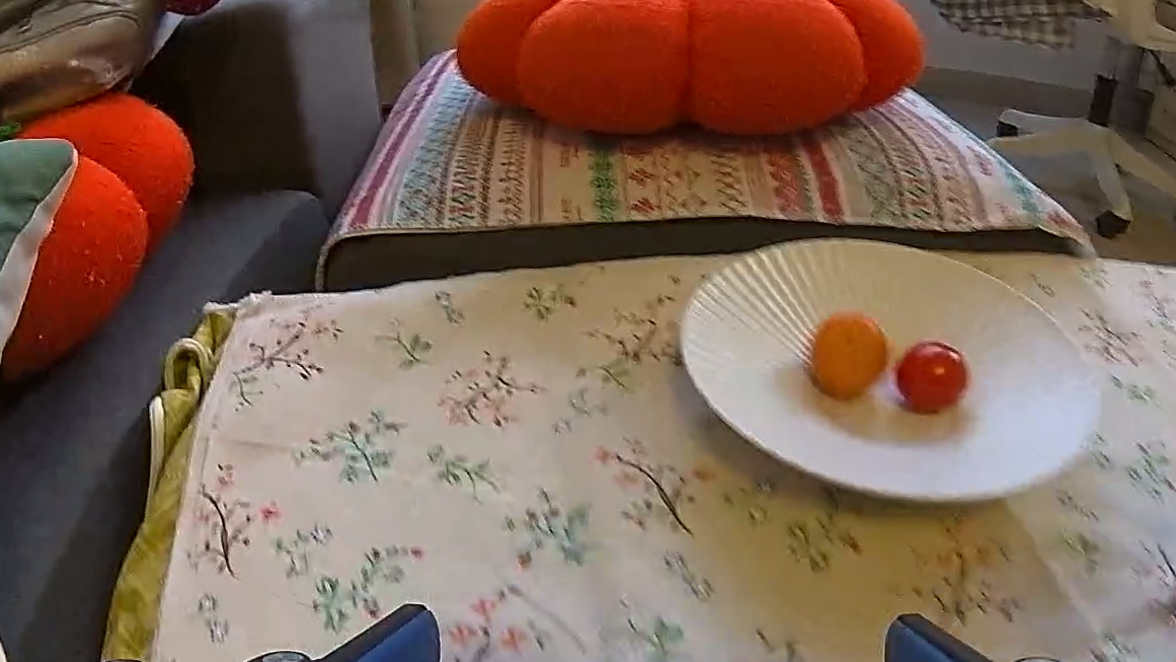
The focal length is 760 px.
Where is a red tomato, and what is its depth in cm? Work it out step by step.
Position in the image: (931, 377)
Endpoints: (932, 341), (932, 414)
Size in the image = 414 − 341 = 73 px
Actual size ≈ 3.7 cm
Depth = focal length × actual size / size in the image = 760 × 3.7 / 73 = 38.5 cm
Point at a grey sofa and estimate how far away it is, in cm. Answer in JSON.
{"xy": [270, 86], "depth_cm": 49.3}
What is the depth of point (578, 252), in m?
0.465
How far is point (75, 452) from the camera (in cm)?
30.0
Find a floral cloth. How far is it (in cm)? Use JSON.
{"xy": [503, 502], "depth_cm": 33.1}
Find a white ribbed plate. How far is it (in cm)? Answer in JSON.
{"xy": [757, 319], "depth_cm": 39.2}
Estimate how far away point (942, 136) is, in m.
0.534
